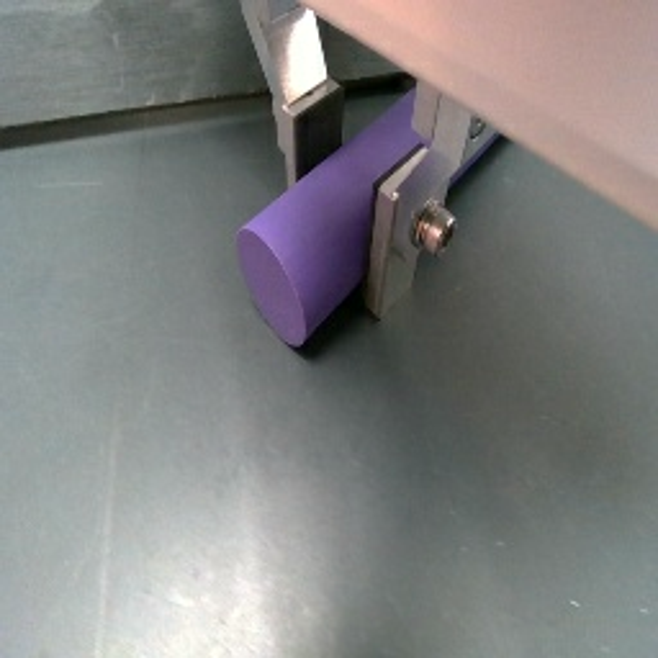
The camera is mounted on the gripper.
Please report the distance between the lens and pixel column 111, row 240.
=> 161 millimeters
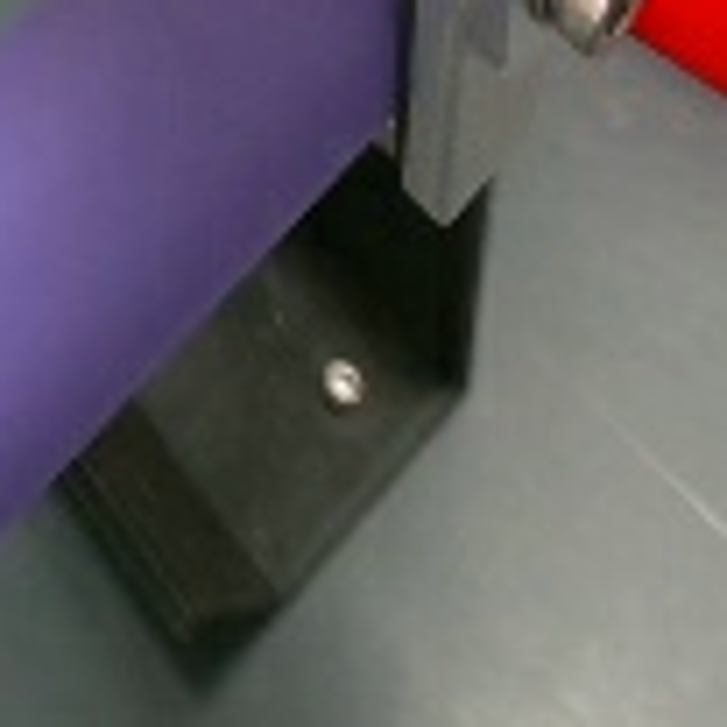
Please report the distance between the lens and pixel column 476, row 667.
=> 296 millimeters
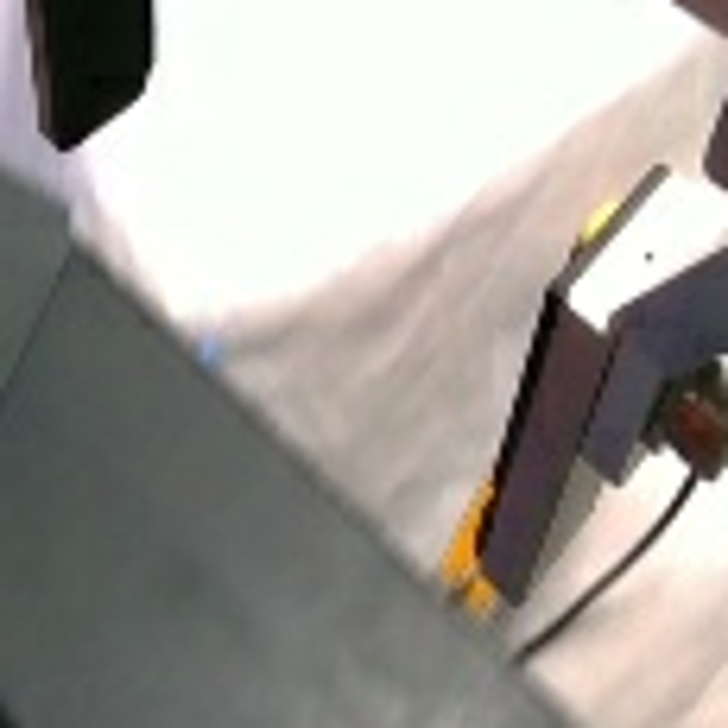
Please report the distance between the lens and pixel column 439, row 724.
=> 491 millimeters
